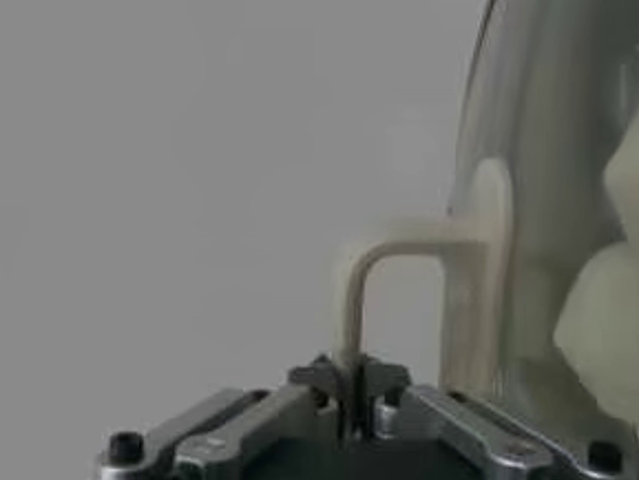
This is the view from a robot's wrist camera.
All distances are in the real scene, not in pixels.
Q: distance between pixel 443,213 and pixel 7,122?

~32.7 cm

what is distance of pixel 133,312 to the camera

~55.9 cm

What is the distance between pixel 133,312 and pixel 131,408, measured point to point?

~7.5 cm

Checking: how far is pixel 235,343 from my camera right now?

~56.4 cm

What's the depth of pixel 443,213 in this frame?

~55.2 cm

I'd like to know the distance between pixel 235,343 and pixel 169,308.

~5.7 cm

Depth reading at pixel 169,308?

~56.0 cm

